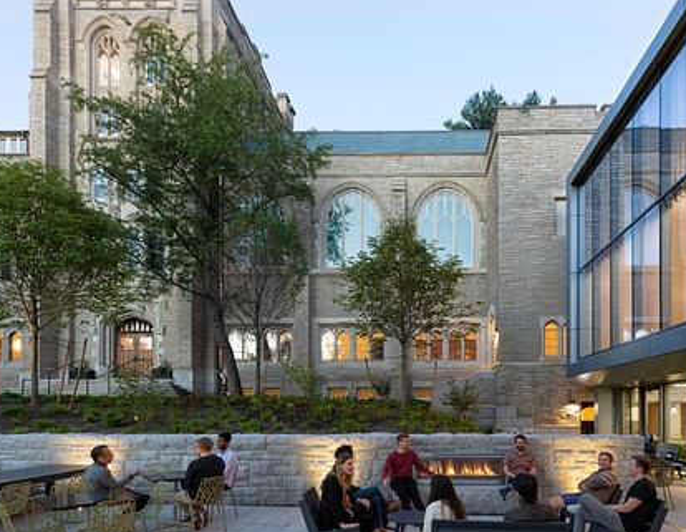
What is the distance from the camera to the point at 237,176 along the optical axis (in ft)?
70.4

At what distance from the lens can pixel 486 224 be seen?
1322 inches

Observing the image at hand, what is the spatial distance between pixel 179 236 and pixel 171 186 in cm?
156

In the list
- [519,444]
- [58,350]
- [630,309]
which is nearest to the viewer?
[519,444]

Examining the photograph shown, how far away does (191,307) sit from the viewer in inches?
1253

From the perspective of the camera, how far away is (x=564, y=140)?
95.1 feet

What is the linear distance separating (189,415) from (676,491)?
10743 millimetres

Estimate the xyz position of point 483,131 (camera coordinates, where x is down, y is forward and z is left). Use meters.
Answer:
(-8.24, 43.07, -8.62)

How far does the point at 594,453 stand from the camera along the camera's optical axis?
12.2 metres

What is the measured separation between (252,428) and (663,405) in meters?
12.0

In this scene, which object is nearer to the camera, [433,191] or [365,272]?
[365,272]

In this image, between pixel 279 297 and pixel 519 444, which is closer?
pixel 519 444

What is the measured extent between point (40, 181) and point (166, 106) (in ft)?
14.8

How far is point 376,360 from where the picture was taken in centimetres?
3309

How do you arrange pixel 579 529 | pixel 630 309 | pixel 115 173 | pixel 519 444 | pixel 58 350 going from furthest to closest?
pixel 58 350, pixel 115 173, pixel 630 309, pixel 519 444, pixel 579 529

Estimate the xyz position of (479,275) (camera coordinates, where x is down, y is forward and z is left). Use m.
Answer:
(0.48, 33.59, -6.57)

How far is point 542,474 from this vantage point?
12.3m

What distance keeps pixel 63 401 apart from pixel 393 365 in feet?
56.6

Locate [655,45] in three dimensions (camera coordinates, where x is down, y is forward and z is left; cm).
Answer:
(-481, 1505, -681)

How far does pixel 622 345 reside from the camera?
56.5 ft

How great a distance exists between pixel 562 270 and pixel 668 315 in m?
14.8

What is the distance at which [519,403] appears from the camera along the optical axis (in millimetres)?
27675
